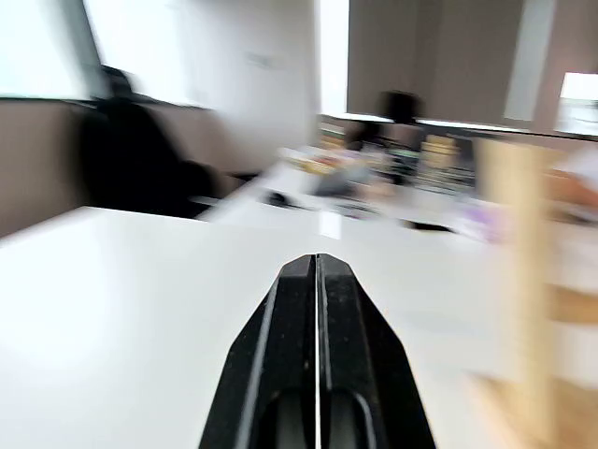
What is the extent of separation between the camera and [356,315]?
6.5 centimetres

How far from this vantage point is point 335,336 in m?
0.061

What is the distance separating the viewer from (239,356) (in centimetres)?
6.0

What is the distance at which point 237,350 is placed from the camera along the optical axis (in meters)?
0.062

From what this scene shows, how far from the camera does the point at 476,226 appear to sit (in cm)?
64.4

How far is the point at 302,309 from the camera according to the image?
0.067m

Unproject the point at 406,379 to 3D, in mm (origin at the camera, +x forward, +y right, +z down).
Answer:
(57, 20, 27)

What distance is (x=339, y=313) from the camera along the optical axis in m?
0.066

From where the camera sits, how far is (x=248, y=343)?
62 mm

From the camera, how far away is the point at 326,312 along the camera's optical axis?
0.066 m
